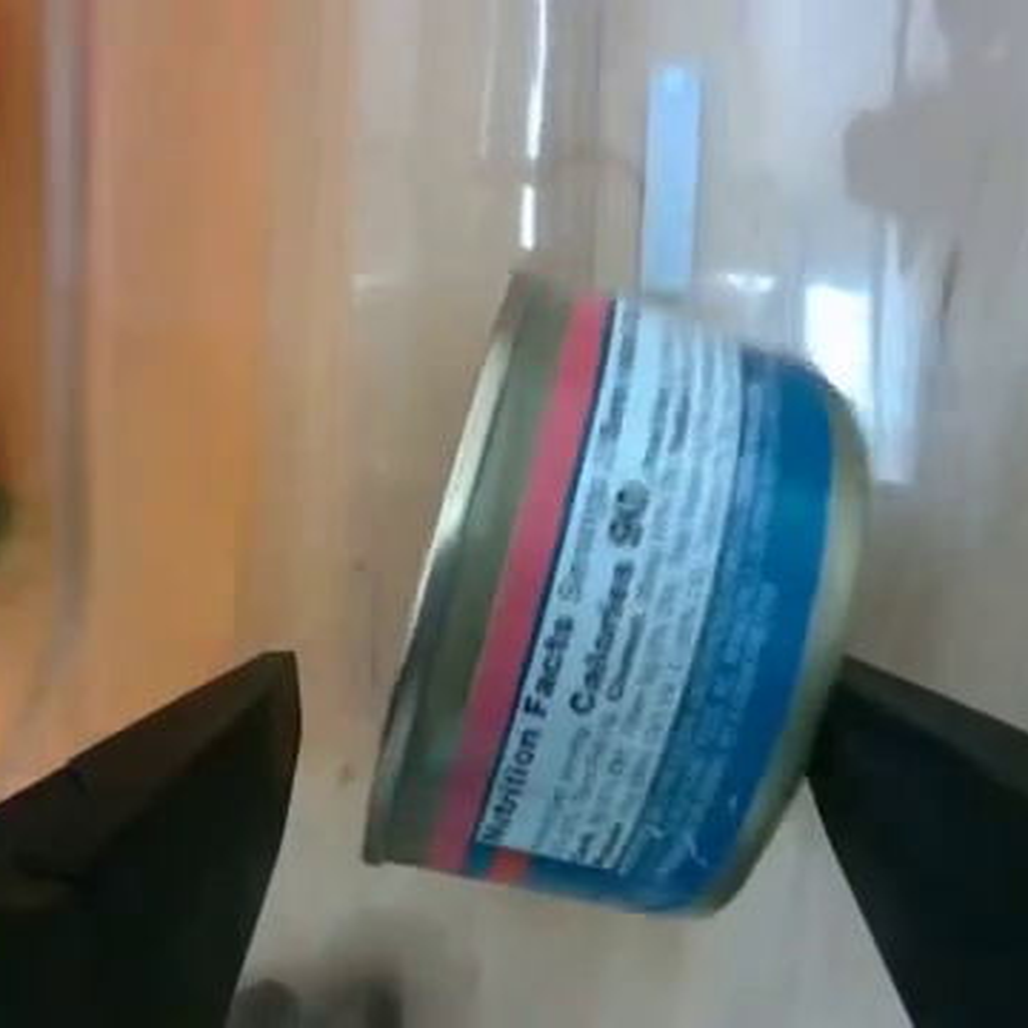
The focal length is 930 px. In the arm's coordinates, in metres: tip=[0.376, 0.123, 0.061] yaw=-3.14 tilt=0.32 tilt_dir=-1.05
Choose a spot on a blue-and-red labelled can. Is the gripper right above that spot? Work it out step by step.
Blue-and-red labelled can: pixel (621, 598)
Going straight down, the gripper lands at: (556, 683)
Gap right in the image ≈ 0.008 m
Gap up in the image ≈ 0.013 m
Image right, in the arm's axes = (cos(yaw), sin(yaw)) = (cos(-3.14), sin(-3.14)) = (-1.000, -0.002)
Image up, in the arm's axes = (-sin(yaw), cos(yaw)) = (0.002, -1.000)
Move = gap right · image right + gap up · image up = 0.008 · (-1.000, -0.002) + 0.013 · (0.002, -1.000) = (-0.008, -0.013) m
New position = tip + move = (0.376, 0.123) + (-0.008, -0.013) = (0.368, 0.110) m
Distance to move = √((-0.008)² + (-0.013)²) = 0.015 m
Lined up (within 0.02 m)? 0.015 < 0.02, so yes
